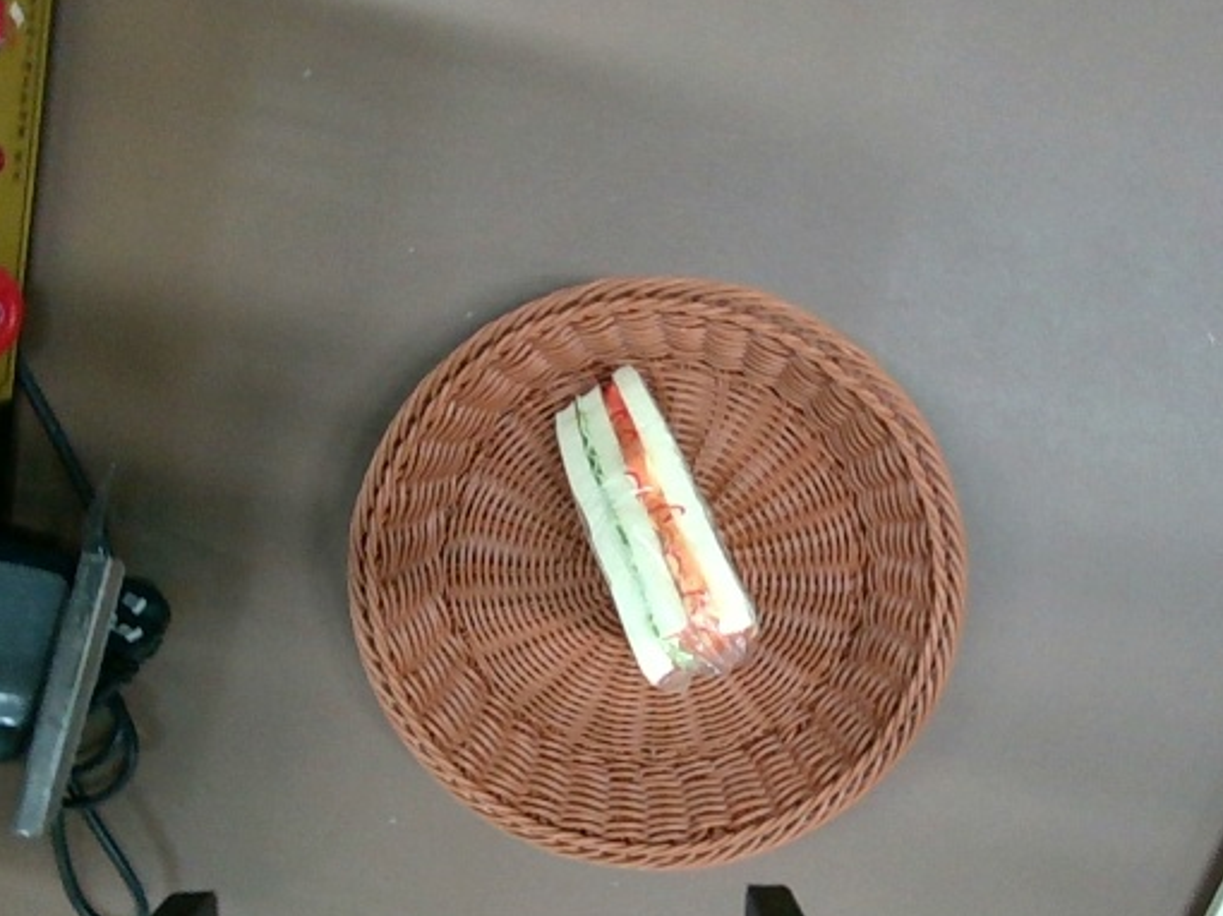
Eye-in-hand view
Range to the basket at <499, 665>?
I'd estimate 50.1 centimeters.
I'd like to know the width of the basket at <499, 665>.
I'd estimate 29.2 centimeters.
